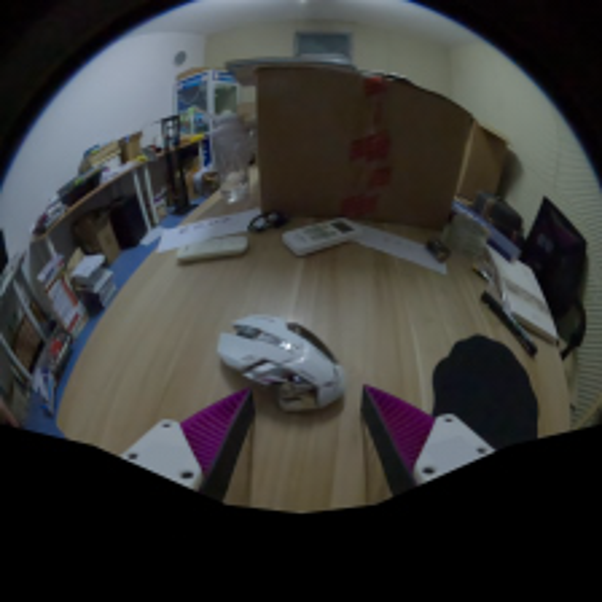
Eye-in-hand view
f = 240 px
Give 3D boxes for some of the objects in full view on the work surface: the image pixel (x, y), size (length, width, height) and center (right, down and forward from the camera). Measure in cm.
1. white computer mouse: [270, 350]; [11.9, 6.1, 4.2]; [-1.9, 5.4, 20.3] cm

